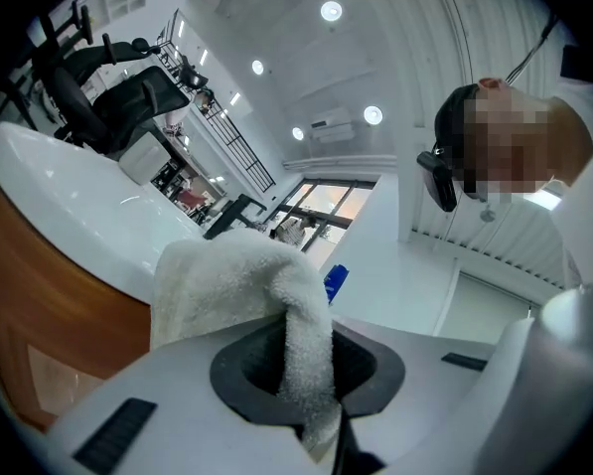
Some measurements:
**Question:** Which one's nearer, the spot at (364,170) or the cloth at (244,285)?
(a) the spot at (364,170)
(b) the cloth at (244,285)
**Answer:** (b)

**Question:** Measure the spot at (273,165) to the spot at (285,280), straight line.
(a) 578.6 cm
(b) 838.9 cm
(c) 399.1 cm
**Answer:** (a)

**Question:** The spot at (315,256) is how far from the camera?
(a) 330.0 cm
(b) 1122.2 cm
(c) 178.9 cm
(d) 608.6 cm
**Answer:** (a)

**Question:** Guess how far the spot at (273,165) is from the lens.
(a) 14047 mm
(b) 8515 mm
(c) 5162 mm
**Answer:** (c)

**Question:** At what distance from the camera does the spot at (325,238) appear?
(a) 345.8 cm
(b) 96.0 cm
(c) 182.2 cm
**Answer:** (a)

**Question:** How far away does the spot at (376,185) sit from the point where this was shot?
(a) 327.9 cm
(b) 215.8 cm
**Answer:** (a)

